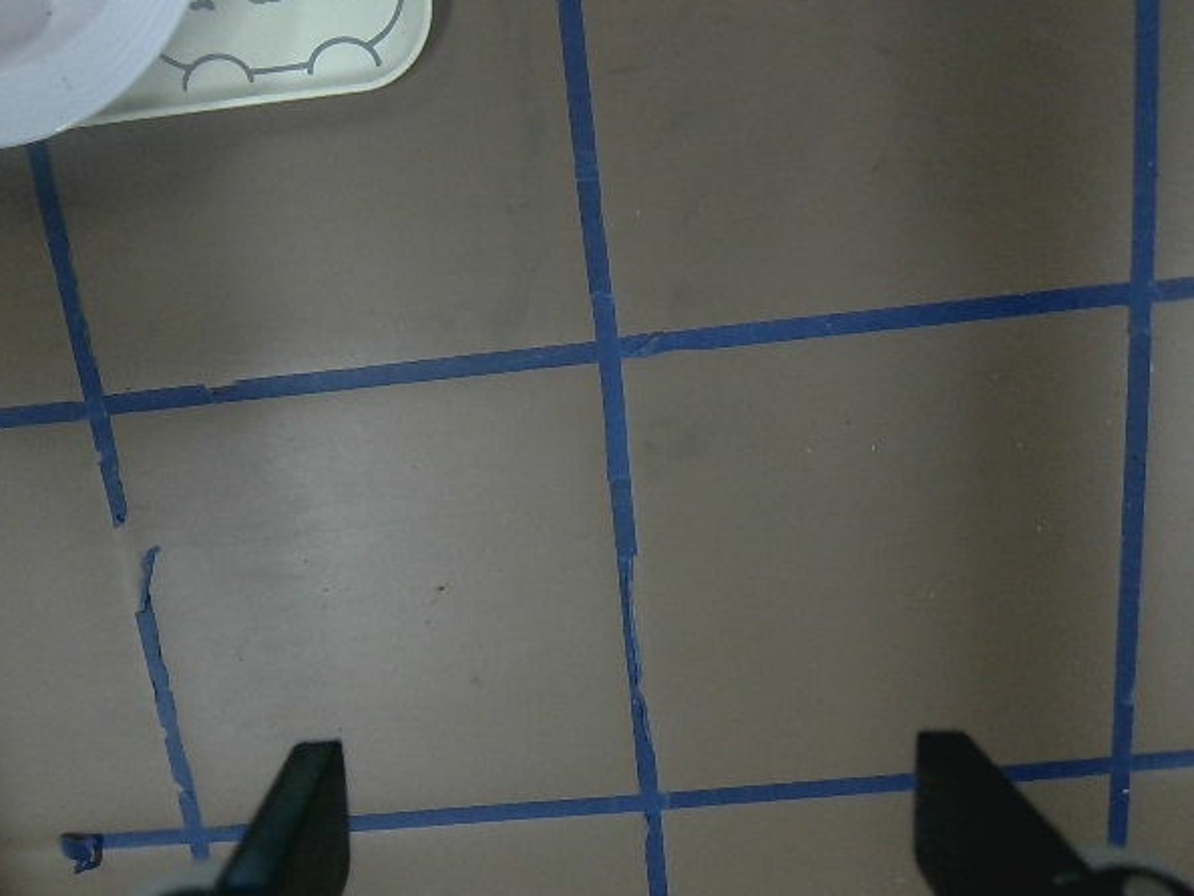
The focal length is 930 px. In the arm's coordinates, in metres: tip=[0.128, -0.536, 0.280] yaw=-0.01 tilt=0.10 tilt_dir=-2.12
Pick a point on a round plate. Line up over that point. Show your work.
Round plate: at (35, 29)
Where the gripper would land: (614, 434)
Gap right in the image ≈ -0.246 m
Gap up in the image ≈ 0.185 m
Image right, in the arm's axes = (cos(yaw), sin(yaw)) = (cos(-0.01), sin(-0.01)) = (1.000, -0.010)
Image up, in the arm's axes = (-sin(yaw), cos(yaw)) = (0.010, 1.000)
Move = gap right * image right + gap up * image up = -0.246 * (1.000, -0.010) + 0.185 * (0.010, 1.000) = (-0.244, 0.187) m
New position = tip + move = (0.128, -0.536) + (-0.244, 0.187) = (-0.116, -0.349) m
Distance to move = sqrt((-0.244)^2 + 0.187^2) = 0.307 m
Lined up before moving (within 0.02 m)? 0.307 >= 0.02, so no
